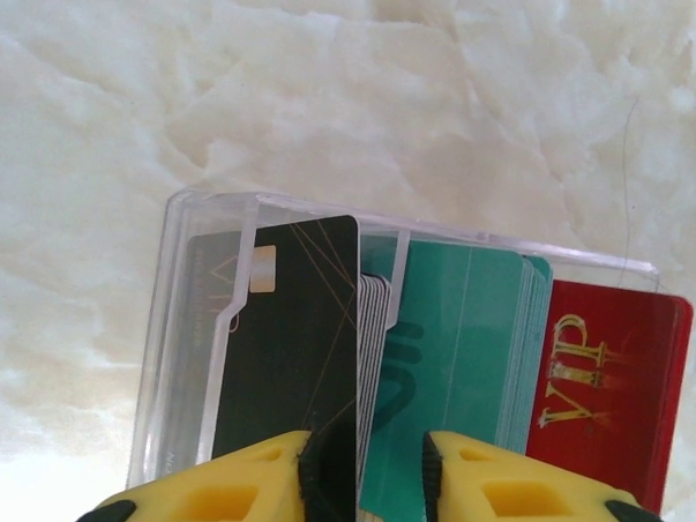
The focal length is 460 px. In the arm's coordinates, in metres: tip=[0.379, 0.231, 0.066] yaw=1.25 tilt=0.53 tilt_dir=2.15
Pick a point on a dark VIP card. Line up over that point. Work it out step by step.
Dark VIP card: pixel (291, 355)
Where the gripper would land: (366, 447)
Offset right in the picture: about -0.015 m
Offset up in the picture: about 0.020 m
Picture right, in the arm's axes = (cos(yaw), sin(yaw)) = (cos(1.25), sin(1.25)) = (0.315, 0.949)
Picture up, in the arm's axes = (-sin(yaw), cos(yaw)) = (-0.949, 0.315)
Move = offset right * picture right + offset up * picture up = -0.015 * (0.315, 0.949) + 0.020 * (-0.949, 0.315) = (-0.024, -0.008) m
Goal = tip + move = (0.379, 0.231) + (-0.024, -0.008) = (0.355, 0.223) m
Distance to move = sqrt((-0.024)^2 + (-0.008)^2) = 0.025 m
Lined up before the move (within 0.02 m)? 0.025 >= 0.02, so no
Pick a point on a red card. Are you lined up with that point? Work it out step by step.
Red card: pixel (616, 341)
Where the gripper would land: (366, 447)
Offset right in the picture: about 0.054 m
Offset up in the picture: about 0.021 m
Picture right, in the arm's axes = (cos(yaw), sin(yaw)) = (cos(1.25), sin(1.25)) = (0.315, 0.949)
Picture up, in the arm's axes = (-sin(yaw), cos(yaw)) = (-0.949, 0.315)
Move = offset right * picture right + offset up * picture up = 0.054 * (0.315, 0.949) + 0.021 * (-0.949, 0.315) = (-0.003, 0.058) m
Goal = tip + move = (0.379, 0.231) + (-0.003, 0.058) = (0.376, 0.289) m
Distance to move = sqrt((-0.003)^2 + 0.058^2) = 0.058 m
Lined up (within 0.02 m)? 0.058 >= 0.02, so no
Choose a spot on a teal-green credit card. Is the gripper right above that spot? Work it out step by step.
Teal-green credit card: pixel (450, 364)
Where the gripper would land: (366, 447)
Offset right in the picture: about 0.016 m
Offset up in the picture: about 0.018 m
Picture right, in the arm's axes = (cos(yaw), sin(yaw)) = (cos(1.25), sin(1.25)) = (0.315, 0.949)
Picture up, in the arm's axes = (-sin(yaw), cos(yaw)) = (-0.949, 0.315)
Move = offset right * picture right + offset up * picture up = 0.016 * (0.315, 0.949) + 0.018 * (-0.949, 0.315) = (-0.012, 0.021) m
Goal = tip + move = (0.379, 0.231) + (-0.012, 0.021) = (0.367, 0.252) m
Distance to move = sqrt((-0.012)^2 + 0.021^2) = 0.024 m
Lined up (within 0.02 m)? 0.024 >= 0.02, so no
